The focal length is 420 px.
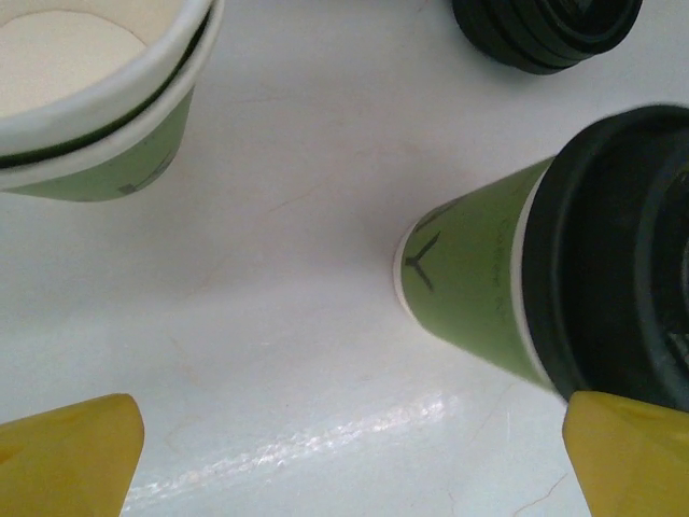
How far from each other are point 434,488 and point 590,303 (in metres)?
0.156

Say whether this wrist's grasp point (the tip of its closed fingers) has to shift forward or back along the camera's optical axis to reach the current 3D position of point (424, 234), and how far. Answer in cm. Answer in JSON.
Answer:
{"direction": "forward", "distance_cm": 8.0}

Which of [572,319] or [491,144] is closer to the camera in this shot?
[572,319]

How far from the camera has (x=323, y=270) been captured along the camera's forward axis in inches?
7.51

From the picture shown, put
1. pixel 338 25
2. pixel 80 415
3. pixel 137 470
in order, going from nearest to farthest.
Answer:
pixel 80 415
pixel 137 470
pixel 338 25

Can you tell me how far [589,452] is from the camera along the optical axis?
86 mm

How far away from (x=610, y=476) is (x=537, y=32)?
17.5 centimetres

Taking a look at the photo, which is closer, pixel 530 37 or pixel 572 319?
pixel 572 319

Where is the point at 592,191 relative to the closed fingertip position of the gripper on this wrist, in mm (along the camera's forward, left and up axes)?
(1, -54, 50)

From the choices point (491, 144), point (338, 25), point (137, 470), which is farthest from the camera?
point (491, 144)

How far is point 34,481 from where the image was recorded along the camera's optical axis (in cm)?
6.5

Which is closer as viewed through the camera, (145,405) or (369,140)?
(145,405)

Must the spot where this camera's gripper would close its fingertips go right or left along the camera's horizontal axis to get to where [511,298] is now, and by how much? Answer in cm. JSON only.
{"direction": "right", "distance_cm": 4.1}

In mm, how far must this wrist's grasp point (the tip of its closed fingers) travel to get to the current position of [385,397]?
112

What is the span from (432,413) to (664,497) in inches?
5.78

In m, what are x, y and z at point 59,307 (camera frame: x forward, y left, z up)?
(0.158, 0.107, -0.019)

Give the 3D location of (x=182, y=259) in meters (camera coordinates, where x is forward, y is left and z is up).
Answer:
(0.172, 0.066, 0.000)

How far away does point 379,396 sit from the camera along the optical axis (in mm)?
199

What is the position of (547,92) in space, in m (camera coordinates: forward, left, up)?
(0.232, -0.112, 0.092)

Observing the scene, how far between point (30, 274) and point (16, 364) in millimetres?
33

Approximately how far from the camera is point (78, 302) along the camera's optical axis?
0.160m

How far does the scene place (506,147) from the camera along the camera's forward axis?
0.223m

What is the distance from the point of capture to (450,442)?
0.211 metres

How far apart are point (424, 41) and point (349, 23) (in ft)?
0.130

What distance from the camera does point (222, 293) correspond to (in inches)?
6.96

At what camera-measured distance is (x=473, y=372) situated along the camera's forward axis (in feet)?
0.708

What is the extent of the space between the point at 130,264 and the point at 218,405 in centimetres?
6.8
